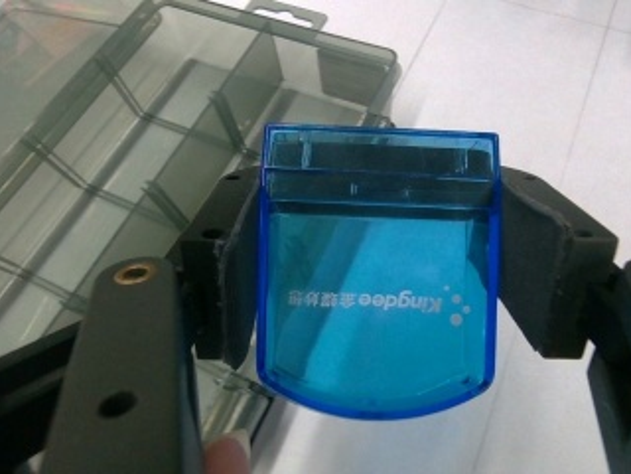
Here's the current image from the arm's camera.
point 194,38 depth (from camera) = 0.241 meters
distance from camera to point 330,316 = 0.093 meters
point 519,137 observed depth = 0.206 meters
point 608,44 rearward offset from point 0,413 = 0.161 meters
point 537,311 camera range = 0.084 meters
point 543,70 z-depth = 0.223 meters
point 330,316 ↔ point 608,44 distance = 0.242 meters
